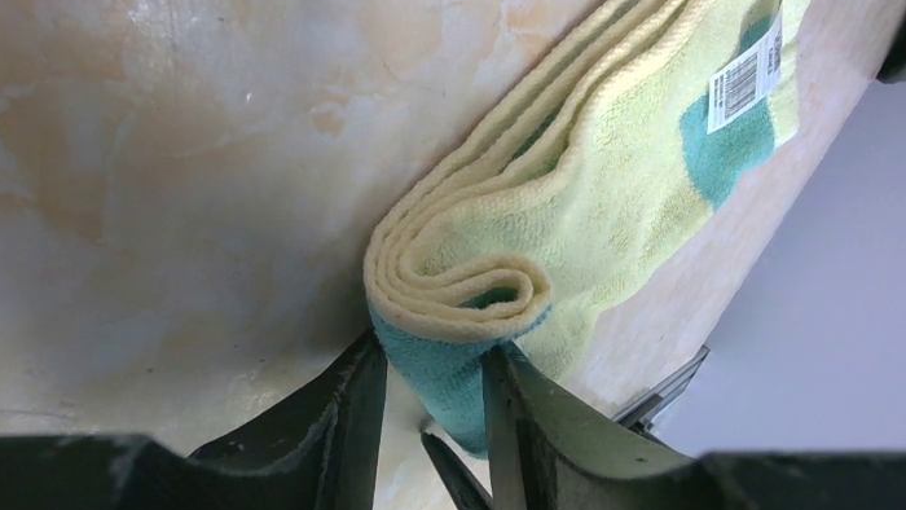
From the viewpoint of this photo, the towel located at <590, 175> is 15.2 cm away.
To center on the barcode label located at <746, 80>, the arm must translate right.
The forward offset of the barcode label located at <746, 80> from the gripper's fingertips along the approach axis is 9.5 cm.
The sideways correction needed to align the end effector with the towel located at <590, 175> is 4.4 cm right.
